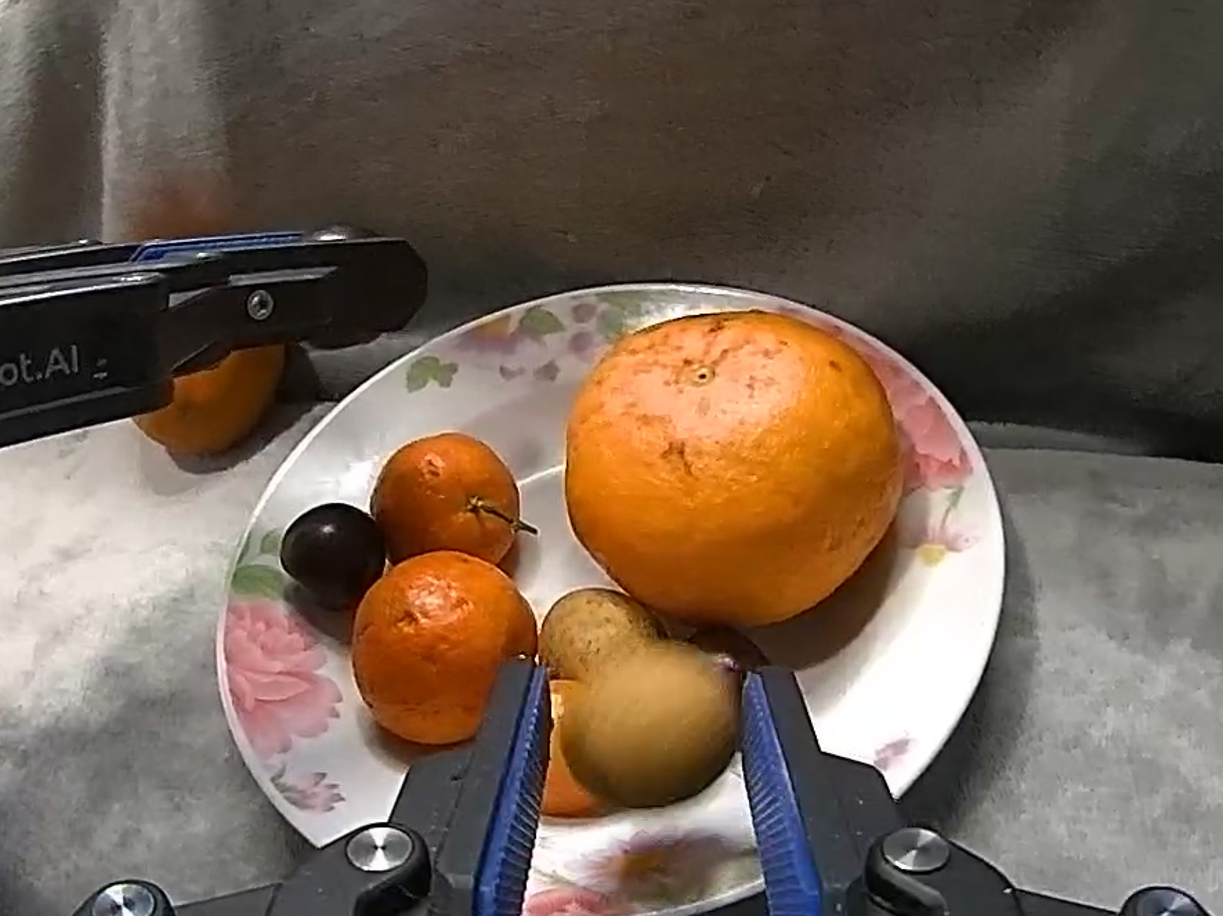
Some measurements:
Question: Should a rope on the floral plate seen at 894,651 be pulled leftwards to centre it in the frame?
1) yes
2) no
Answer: 1)

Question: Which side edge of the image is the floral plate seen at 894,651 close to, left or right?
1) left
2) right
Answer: 2)

